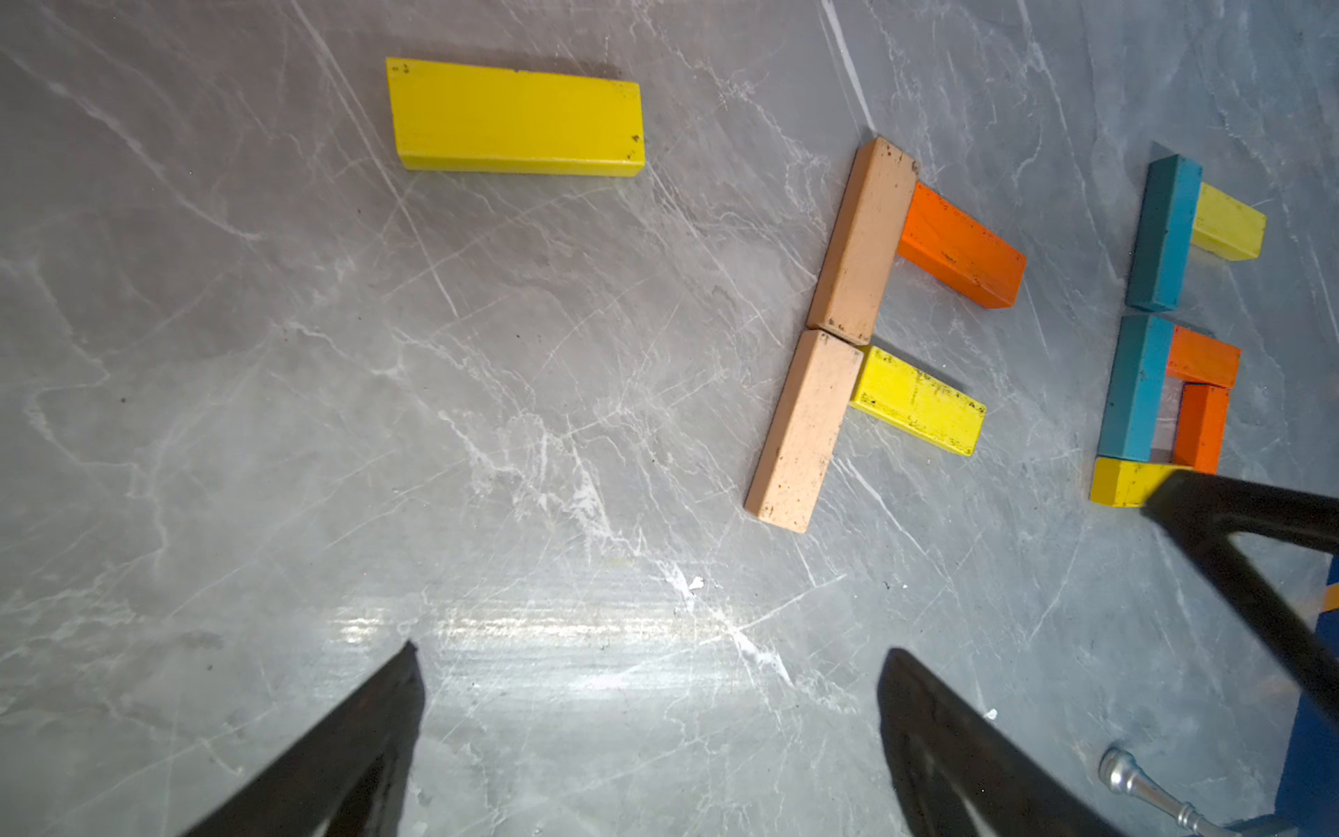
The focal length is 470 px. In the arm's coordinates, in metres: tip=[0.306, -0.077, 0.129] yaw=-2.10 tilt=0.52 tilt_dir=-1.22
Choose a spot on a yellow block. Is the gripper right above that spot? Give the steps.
Yellow block: at (476, 117)
Where the gripper would land: (563, 515)
Offset right in the picture ≈ -0.031 m
Offset up in the picture ≈ 0.142 m
Picture right, in the arm's axes = (cos(yaw), sin(yaw)) = (cos(-2.10), sin(-2.10)) = (-0.505, -0.863)
Picture up, in the arm's axes = (-sin(yaw), cos(yaw)) = (0.863, -0.505)
Move = offset right × picture right + offset up × picture up = -0.031 × (-0.505, -0.863) + 0.142 × (0.863, -0.505) = (0.138, -0.045) m
Target = tip + move = (0.306, -0.077) + (0.138, -0.045) = (0.444, -0.122) m
Distance to move = √(0.138² + (-0.045)²) = 0.145 m
Lined up (within 0.02 m)? 0.145 ≥ 0.02, so no
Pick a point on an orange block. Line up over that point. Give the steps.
Orange block: at (946, 242)
Where the gripper would land: (563, 515)
Offset right in the picture ≈ 0.195 m
Offset up in the picture ≈ 0.120 m
Picture right, in the arm's axes = (cos(yaw), sin(yaw)) = (cos(-2.10), sin(-2.10)) = (-0.505, -0.863)
Picture up, in the arm's axes = (-sin(yaw), cos(yaw)) = (0.863, -0.505)
Move = offset right × picture right + offset up × picture up = 0.195 × (-0.505, -0.863) + 0.120 × (0.863, -0.505) = (0.005, -0.229) m
Target = tip + move = (0.306, -0.077) + (0.005, -0.229) = (0.311, -0.306) m
Distance to move = √(0.005² + (-0.229)²) = 0.229 m
Lined up before the move (within 0.02 m)? 0.229 ≥ 0.02, so no
